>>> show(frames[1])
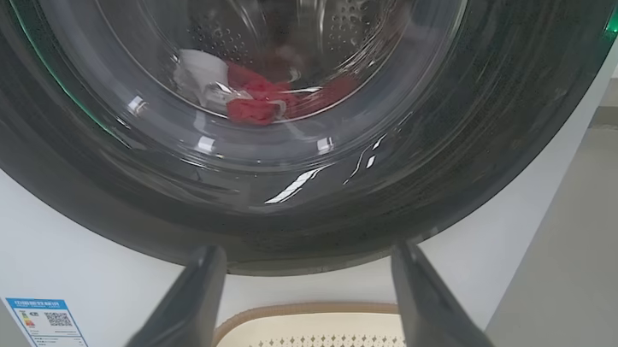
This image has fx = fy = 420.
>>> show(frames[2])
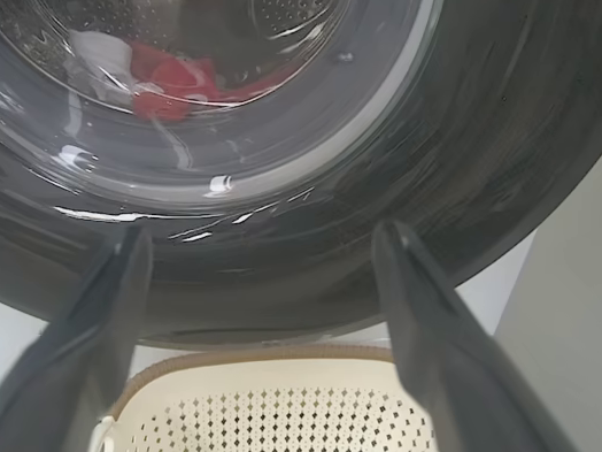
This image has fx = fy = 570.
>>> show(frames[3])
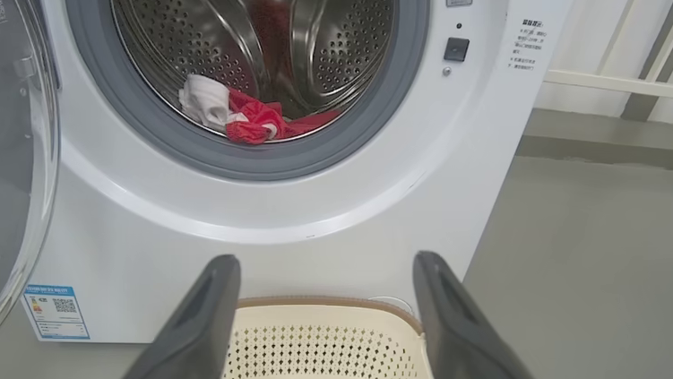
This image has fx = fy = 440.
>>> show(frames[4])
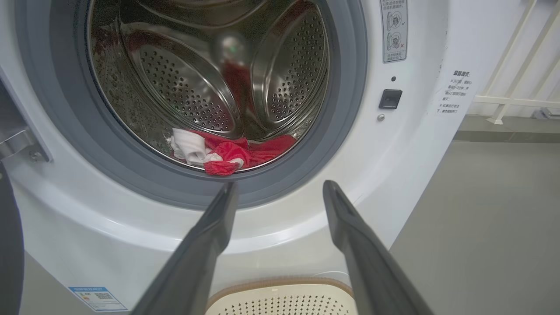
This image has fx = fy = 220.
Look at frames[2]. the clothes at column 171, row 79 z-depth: 0.412 metres
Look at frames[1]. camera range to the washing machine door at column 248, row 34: 0.390 metres
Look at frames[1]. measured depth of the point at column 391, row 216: 0.350 metres
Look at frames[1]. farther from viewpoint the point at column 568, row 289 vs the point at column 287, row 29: the point at column 568, row 289
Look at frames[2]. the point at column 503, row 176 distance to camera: 0.321 metres
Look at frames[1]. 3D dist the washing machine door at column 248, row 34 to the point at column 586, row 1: 0.266 metres
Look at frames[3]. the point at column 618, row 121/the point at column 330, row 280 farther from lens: the point at column 618, row 121
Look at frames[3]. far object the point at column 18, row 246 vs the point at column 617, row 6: the point at column 617, row 6
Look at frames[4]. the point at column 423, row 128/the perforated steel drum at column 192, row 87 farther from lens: the perforated steel drum at column 192, row 87
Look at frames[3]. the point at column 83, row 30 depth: 0.385 metres
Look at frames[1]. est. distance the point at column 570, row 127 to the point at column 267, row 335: 0.375 metres
